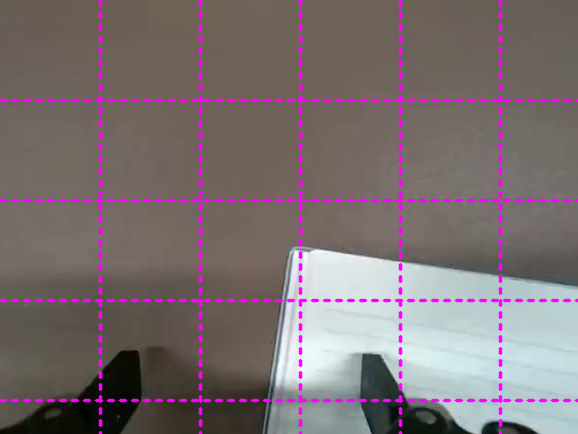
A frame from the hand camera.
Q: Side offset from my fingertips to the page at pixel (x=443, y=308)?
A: Right 7.4 centimetres
